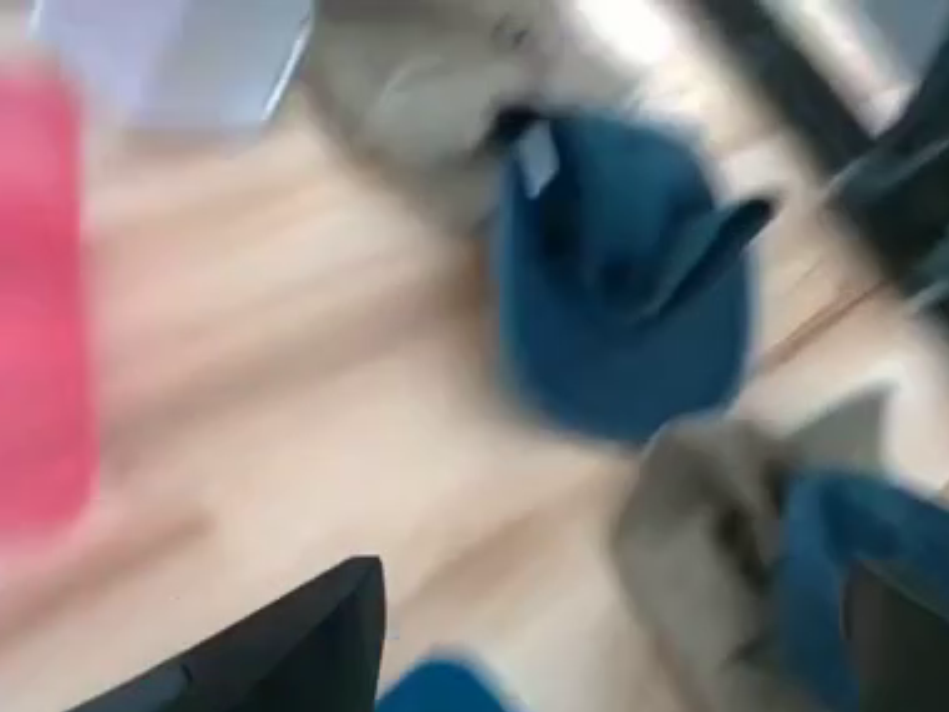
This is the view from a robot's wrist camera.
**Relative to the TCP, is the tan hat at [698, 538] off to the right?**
Yes.

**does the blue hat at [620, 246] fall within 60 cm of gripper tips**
Yes.

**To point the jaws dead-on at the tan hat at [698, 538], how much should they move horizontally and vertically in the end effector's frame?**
The gripper should go 6.8 cm to the right and 13.0 cm down.

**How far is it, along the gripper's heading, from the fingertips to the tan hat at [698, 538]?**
28.8 cm or so.

